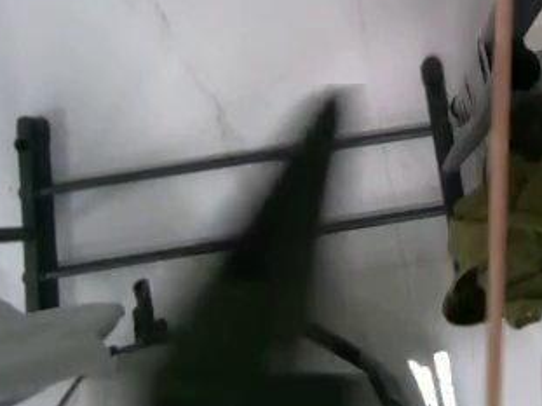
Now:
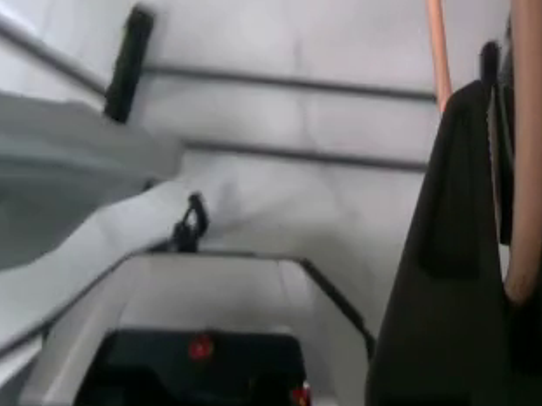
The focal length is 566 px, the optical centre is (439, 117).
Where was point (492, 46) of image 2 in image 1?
[432, 61]
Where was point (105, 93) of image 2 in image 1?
[19, 234]
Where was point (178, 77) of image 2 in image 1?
[96, 186]
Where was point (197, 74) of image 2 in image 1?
[116, 174]
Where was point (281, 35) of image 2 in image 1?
[196, 105]
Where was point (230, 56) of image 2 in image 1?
[147, 144]
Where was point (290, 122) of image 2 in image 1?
[235, 201]
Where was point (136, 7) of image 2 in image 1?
[23, 120]
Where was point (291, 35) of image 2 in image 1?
[208, 102]
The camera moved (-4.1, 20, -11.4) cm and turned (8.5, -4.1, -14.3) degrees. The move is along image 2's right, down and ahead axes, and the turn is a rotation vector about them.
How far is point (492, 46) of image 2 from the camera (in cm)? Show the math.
In image 1: (432, 61)
Lens distortion: small
Without the rotation = (432, 61) rotated by (-8.5, 4.1, 14.3) degrees = (476, 149)
Disparity in y = 149 − 46 = 103 px
Pixels from centre = 149 − 117 = 32 px
Depth = (focal length × move down − pixels from centre × move ahead) / disparity = (566 × 20 − 32 × (-11.4)) / 103 = (11320 − (-364.8)) / 103 = 11684.8 / 103 = 113.4 cm
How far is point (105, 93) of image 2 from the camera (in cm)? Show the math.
In image 1: (19, 234)
Lens distortion: too large to triangulate
Estimated depth ≈ 105.2 cm
